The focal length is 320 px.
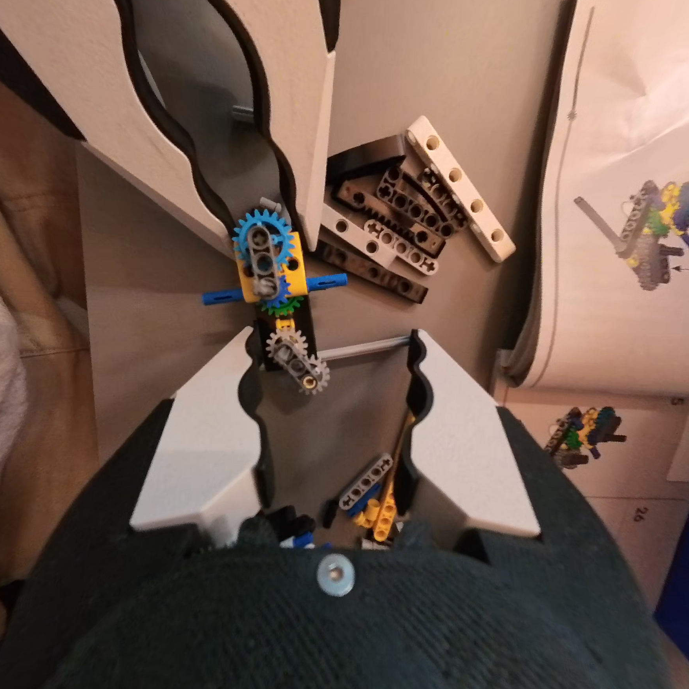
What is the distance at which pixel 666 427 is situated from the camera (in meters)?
0.170

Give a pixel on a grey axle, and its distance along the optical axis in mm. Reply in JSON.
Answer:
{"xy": [364, 348], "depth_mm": 149}

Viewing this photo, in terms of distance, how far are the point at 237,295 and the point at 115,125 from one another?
0.189 ft

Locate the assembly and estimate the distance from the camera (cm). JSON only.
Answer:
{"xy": [270, 273], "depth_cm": 11.0}

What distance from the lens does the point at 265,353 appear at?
139 millimetres

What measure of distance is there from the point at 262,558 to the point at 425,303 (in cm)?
13.0

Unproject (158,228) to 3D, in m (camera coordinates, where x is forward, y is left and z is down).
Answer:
(0.143, 0.084, -0.052)

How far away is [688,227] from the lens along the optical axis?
0.137 meters

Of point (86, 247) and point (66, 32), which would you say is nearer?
point (66, 32)

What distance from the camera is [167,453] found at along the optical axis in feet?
0.237

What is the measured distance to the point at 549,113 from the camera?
5.66 inches

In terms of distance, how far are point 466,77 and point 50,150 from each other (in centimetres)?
21.6

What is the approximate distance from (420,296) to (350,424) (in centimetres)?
7.3

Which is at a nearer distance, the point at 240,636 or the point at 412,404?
the point at 240,636

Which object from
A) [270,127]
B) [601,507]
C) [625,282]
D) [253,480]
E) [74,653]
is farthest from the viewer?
[601,507]

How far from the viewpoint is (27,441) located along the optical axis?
18.7cm

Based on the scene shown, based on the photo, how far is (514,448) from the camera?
0.250ft

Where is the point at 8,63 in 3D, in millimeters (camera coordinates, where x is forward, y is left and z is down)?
(71, 74, -62)

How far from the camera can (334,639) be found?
4.2 cm
